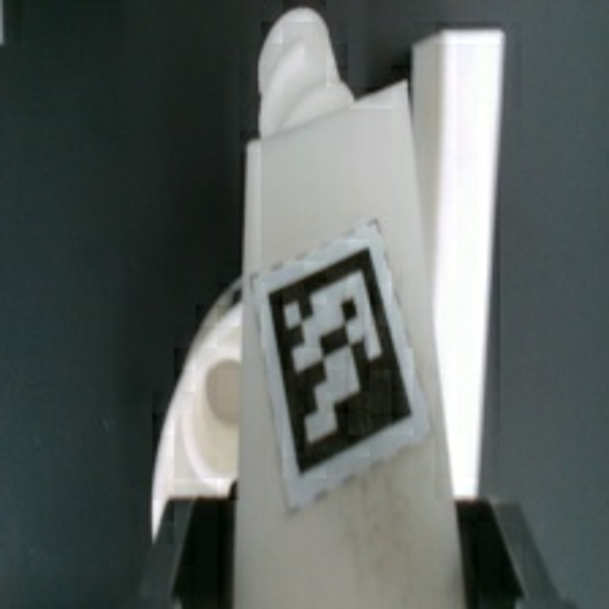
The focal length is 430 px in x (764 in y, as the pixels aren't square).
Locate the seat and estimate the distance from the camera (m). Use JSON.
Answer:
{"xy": [213, 395], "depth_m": 0.173}

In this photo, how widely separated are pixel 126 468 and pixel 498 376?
16.7 centimetres

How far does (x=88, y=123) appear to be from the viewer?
0.163 meters

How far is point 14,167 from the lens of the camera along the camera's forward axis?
16.2 cm

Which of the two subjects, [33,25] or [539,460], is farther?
[539,460]

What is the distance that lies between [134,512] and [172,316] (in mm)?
53

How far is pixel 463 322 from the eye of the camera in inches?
6.29

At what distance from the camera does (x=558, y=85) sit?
183 mm

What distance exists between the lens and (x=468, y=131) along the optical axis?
0.491ft

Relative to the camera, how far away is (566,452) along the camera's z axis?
20.8 cm

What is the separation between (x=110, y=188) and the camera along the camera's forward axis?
0.549 ft

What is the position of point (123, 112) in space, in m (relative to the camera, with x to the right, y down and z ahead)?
(-0.070, -0.040, 0.164)

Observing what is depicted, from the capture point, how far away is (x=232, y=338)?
151 millimetres

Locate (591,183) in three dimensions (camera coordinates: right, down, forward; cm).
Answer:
(12.5, -2.9, 19.1)

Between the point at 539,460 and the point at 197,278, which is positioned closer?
the point at 197,278

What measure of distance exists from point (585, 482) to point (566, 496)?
10mm

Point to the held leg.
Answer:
[341,341]

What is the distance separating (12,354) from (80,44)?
75 mm

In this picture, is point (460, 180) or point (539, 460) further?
point (539, 460)
